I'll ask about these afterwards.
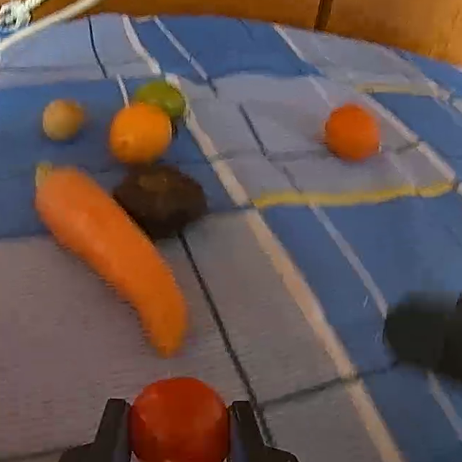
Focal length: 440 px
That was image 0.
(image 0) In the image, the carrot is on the left.
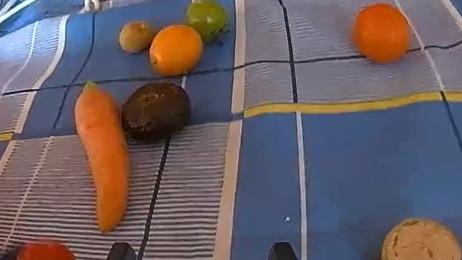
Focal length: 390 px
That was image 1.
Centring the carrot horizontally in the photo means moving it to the right.
